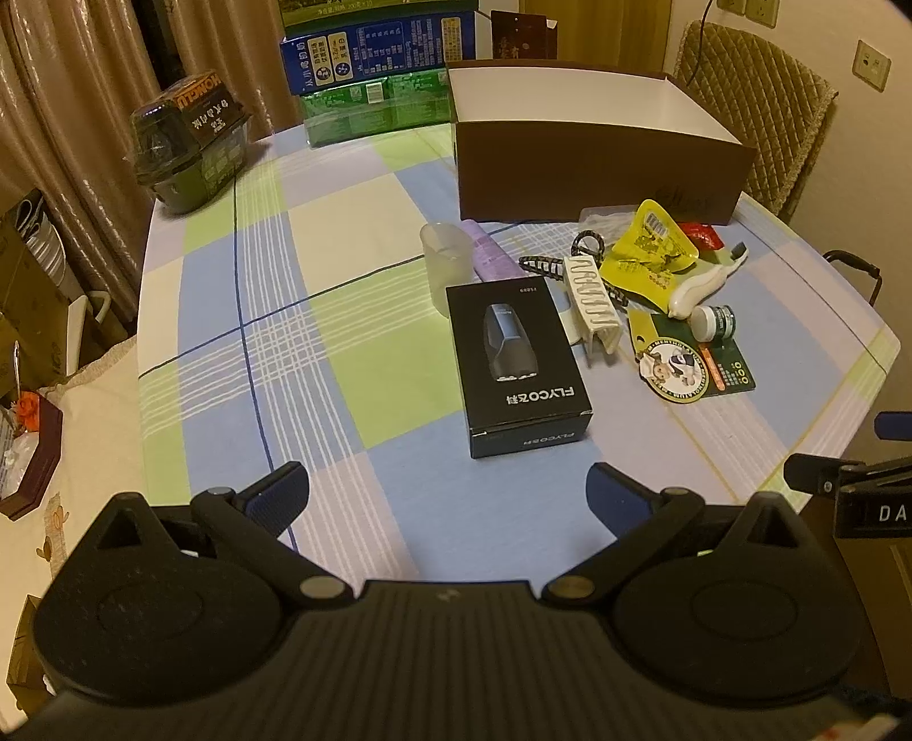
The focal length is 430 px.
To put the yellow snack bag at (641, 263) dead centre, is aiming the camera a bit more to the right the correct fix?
yes
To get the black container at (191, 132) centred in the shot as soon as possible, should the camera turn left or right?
left
